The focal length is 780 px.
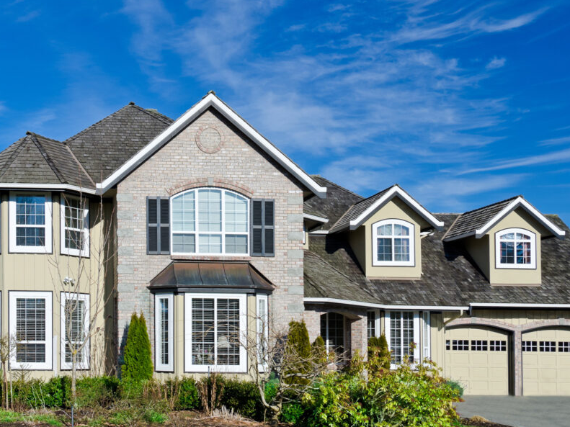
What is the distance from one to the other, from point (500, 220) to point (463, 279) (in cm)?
243

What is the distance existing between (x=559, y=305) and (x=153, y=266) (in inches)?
555

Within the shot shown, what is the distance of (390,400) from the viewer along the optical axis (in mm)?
16074

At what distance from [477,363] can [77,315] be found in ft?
45.3

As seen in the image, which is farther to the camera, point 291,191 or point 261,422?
point 291,191

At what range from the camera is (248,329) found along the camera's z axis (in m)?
21.0

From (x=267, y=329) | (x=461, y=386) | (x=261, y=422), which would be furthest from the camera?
(x=461, y=386)

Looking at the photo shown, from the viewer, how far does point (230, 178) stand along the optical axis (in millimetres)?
22149

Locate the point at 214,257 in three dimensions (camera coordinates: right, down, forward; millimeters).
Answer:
(-1980, 1232, 21994)

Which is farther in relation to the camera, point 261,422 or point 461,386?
point 461,386

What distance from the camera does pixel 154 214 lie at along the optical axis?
71.4 ft

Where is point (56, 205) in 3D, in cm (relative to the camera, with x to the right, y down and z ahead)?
(-632, -22, 2167)

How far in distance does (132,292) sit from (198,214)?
2.80 meters

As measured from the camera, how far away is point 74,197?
22.2 meters

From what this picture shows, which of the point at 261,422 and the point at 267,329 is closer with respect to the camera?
the point at 261,422

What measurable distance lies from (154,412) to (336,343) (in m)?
9.38

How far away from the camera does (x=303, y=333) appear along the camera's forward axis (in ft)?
69.2

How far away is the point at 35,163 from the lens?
857 inches

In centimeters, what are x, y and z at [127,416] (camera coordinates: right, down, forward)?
(-348, 450, 1746)

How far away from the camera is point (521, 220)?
27766 mm

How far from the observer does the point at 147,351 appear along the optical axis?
66.6ft

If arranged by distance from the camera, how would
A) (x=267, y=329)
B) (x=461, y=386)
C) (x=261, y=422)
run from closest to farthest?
1. (x=261, y=422)
2. (x=267, y=329)
3. (x=461, y=386)

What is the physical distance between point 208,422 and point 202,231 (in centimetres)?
591
